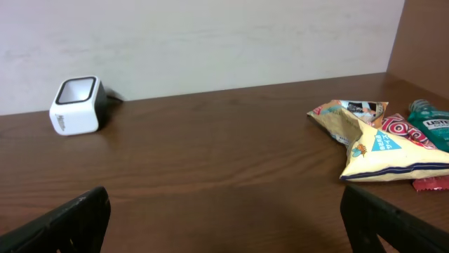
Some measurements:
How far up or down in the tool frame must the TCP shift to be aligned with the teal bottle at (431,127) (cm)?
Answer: Down by 8.0 centimetres.
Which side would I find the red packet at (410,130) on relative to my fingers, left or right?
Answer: Right.
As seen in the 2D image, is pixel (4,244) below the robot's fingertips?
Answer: Yes.
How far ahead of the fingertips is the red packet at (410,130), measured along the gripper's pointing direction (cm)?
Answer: 24.7 centimetres.
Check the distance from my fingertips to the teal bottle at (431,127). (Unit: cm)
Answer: 42.5 centimetres.
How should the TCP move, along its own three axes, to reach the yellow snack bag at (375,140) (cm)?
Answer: Right by 18.9 centimetres; down by 6.3 centimetres; forward by 17.7 centimetres.
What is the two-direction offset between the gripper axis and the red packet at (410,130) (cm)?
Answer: Right by 29.1 centimetres; down by 8.2 centimetres.
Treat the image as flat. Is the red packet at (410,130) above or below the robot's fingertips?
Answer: Above.
